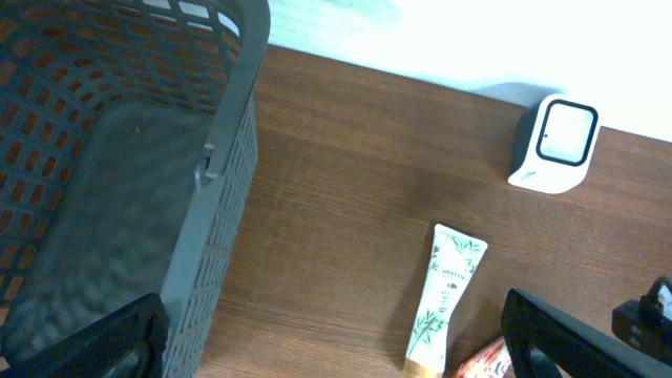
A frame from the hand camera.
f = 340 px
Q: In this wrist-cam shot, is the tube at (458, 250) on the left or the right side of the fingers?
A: right
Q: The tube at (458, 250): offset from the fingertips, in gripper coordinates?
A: right by 17.1 centimetres, down by 21.7 centimetres, forward by 32.7 centimetres
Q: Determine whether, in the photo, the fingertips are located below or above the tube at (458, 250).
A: below
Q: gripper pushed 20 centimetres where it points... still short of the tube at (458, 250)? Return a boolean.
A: true
